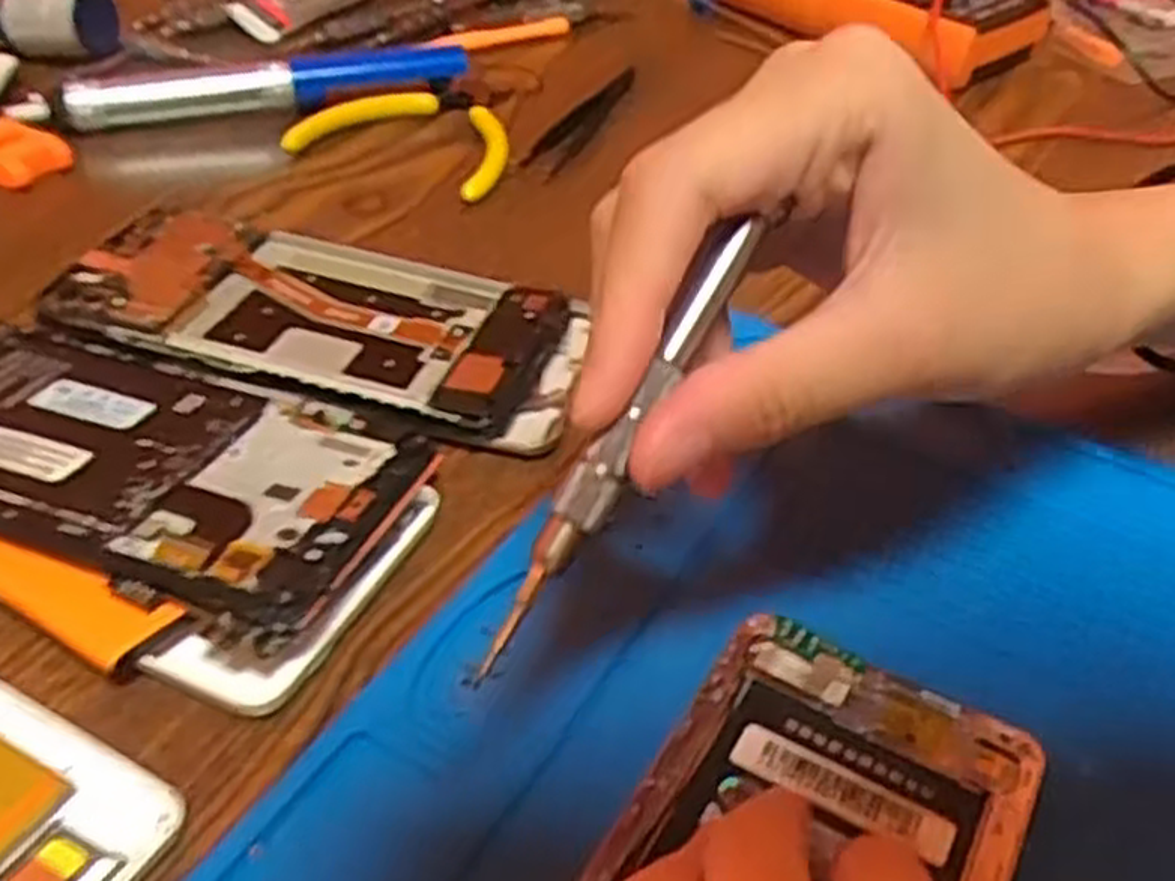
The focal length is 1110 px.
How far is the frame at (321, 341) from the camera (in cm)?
33.9
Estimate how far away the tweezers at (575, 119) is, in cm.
47.0
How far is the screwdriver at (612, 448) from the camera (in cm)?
19.6
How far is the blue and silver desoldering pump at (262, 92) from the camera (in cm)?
45.4
